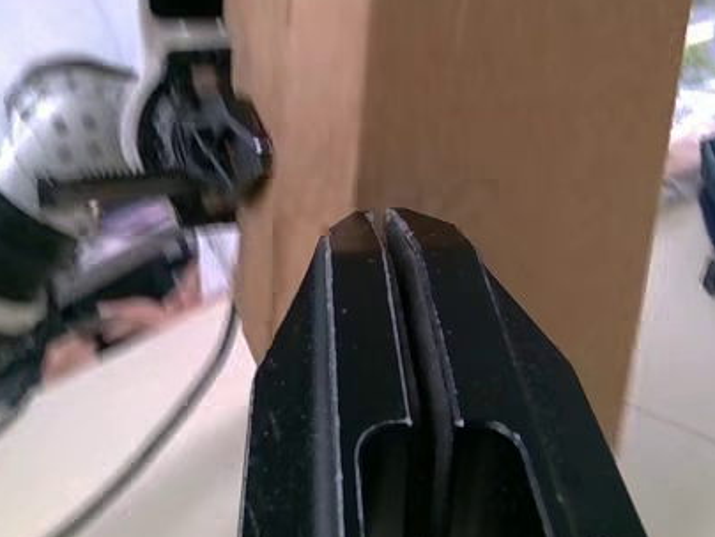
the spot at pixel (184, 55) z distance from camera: 213 millimetres
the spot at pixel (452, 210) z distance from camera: 114 millimetres
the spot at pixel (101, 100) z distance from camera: 264 millimetres
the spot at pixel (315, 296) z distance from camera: 71 millimetres
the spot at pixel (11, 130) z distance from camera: 271 millimetres
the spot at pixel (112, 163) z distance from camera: 269 millimetres
